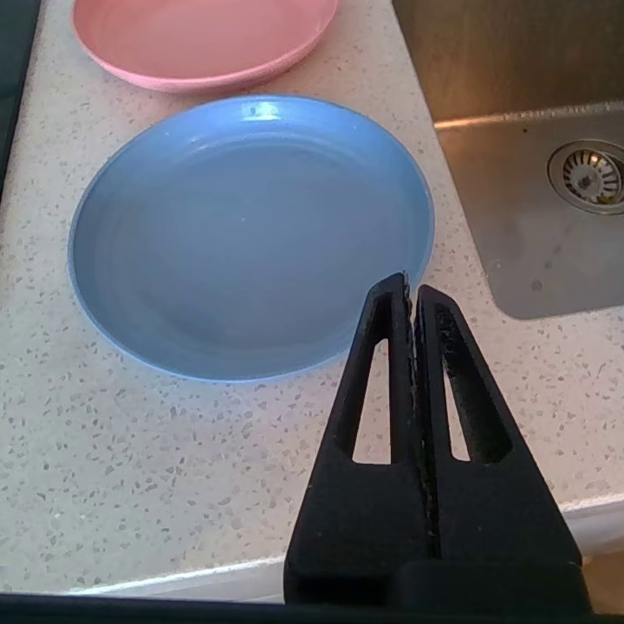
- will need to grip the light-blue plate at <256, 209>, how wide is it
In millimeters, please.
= 189
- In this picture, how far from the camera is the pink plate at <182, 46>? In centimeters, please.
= 41.5
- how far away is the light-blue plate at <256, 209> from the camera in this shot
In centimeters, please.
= 33.6
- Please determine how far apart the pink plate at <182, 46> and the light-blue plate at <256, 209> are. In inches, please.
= 6.8
